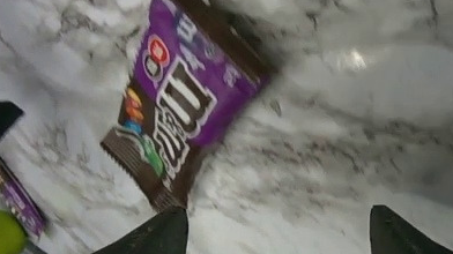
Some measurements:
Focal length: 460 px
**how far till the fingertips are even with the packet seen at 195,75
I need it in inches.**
2.1 in

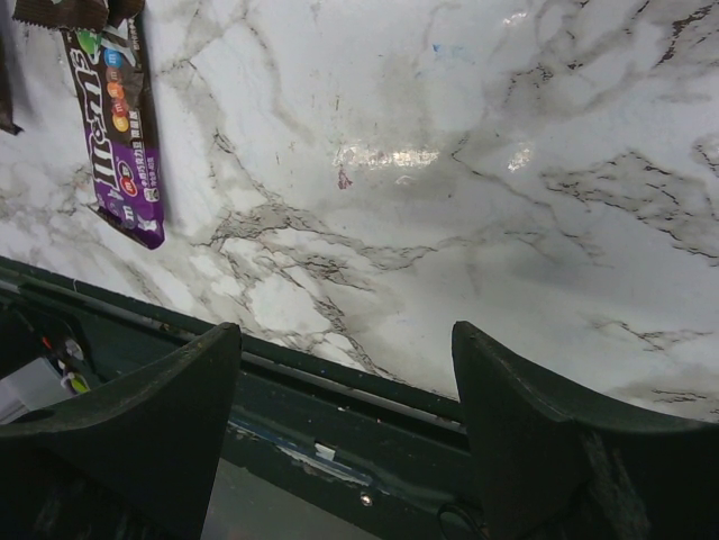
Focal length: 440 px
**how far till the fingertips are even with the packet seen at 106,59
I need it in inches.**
5.1 in

